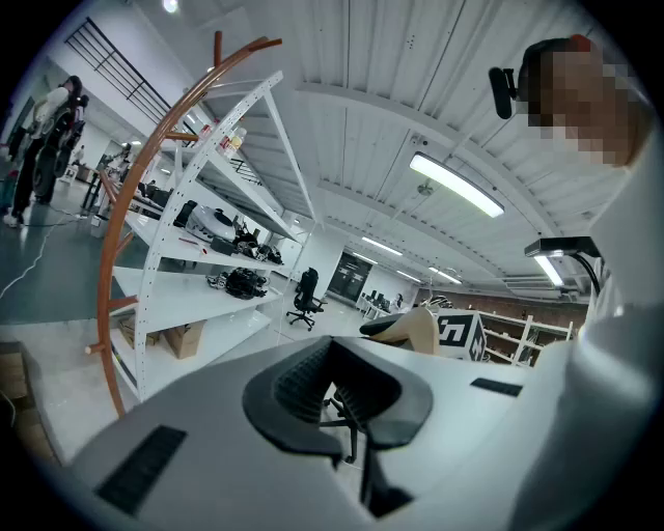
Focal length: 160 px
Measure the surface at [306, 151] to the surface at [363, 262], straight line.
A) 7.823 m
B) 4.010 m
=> B)
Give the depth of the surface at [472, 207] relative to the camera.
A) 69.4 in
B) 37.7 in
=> A)
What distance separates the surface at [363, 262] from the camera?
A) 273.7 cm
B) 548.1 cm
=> B)
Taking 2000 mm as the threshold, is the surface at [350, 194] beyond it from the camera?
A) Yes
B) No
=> A)
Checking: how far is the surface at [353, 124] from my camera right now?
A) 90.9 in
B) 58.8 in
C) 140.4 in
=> B)
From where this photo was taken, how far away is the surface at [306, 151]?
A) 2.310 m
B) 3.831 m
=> A)
